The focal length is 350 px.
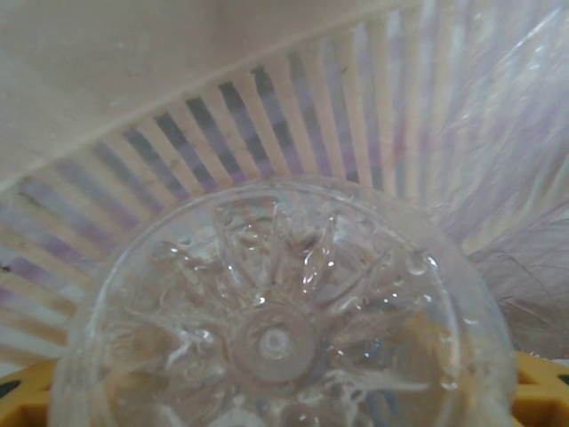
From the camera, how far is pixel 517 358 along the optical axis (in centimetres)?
6.8

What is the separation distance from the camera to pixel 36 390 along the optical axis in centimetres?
6.1

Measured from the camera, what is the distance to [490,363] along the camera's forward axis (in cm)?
7.0

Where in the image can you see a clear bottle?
[276, 320]

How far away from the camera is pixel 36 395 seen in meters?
0.06

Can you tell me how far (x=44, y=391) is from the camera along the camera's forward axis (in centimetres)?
6.1

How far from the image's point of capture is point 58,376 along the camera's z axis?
0.07 meters

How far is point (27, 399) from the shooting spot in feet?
0.19
